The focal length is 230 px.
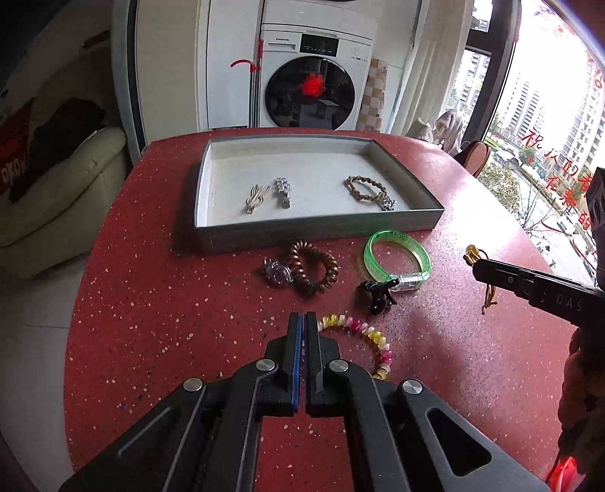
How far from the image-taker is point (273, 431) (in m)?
0.126

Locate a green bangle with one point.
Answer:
[397, 257]

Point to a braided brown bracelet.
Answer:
(369, 189)

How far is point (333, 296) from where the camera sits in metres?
0.203

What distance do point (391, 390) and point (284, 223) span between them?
0.167 meters

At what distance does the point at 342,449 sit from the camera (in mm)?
121

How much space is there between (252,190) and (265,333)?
0.185m

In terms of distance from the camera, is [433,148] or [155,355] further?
[433,148]

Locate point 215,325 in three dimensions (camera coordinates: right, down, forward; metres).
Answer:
(-0.072, 0.053, 0.172)

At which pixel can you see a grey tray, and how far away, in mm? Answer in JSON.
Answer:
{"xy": [318, 227], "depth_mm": 224}

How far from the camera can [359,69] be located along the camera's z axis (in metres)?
0.936

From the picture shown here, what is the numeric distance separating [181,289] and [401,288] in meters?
0.204

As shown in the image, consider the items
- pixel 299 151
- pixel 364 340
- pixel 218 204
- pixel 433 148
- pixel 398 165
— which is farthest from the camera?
pixel 433 148

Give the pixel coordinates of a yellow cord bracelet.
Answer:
(472,252)

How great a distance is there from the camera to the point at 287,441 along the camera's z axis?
0.122 m

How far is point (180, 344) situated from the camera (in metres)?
0.157

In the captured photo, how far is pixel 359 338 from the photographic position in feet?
0.587

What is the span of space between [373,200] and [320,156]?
142 millimetres

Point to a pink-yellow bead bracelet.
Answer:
(363, 341)

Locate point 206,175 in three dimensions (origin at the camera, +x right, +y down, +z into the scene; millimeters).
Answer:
(-128, -108, 270)

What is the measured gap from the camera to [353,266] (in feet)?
0.744

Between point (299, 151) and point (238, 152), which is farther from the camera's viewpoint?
point (299, 151)

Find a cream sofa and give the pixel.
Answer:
[64, 197]
